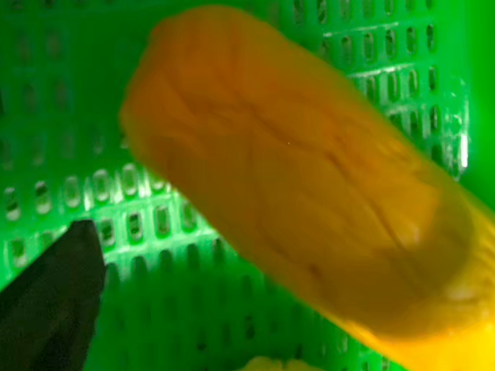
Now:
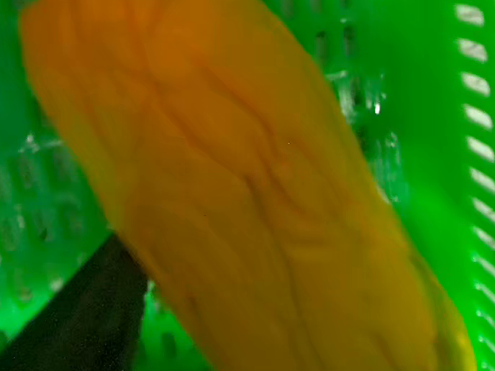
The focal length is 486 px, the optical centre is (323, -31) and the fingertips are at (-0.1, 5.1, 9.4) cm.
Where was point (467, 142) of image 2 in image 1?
out of view
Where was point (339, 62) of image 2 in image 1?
[421, 52]
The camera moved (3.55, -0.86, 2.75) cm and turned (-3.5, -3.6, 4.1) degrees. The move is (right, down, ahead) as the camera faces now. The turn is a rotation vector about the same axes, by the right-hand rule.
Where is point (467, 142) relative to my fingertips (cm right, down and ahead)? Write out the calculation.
In image 1: out of view, so can't triangulate
Estimated depth ≈ 11.0 cm
Right of the camera ≈ 3.3 cm
Down from the camera ≈ 3.7 cm
Offset = (right, down, depth) - fingertips = (3.3, 3.7, 11.0) - (-0.1, 5.1, 9.4) = (3.4, -1.4, 1.6) cm
Between the fingers? no
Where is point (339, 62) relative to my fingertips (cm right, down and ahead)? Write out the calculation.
In image 1: (421, 52)
Lens distortion: small
With the camera's turn undone = (421, 52) rotated by (3.5, 3.6, -4.1) degrees = (457, 14)
Parallax in x = 457 - 339 = 118 px
Pixels from centre = 457 - 323 = 134 px
Depth = (focal length · move right - pixels from centre · move ahead) / parallax = (486 · 3.55 - 134 · 2.75) / 118 = (1725.3 - 368.5) / 118 = 1356.8 / 118 = 11.5 cm
Right of the camera = (x - centre x) · depth / focal length = (339 - 323) · 11.5 / 486 = 0.4 cm
Down from the camera = (y - centre y) · depth / focal length = (62 - (-31)) · 11.5 / 486 = 2.2 cm
Offset = (right, down, depth) - fingertips = (0.4, 2.2, 11.5) - (-0.1, 5.1, 9.4) = (0.5, -2.9, 2.1) cm
Between the fingers? no
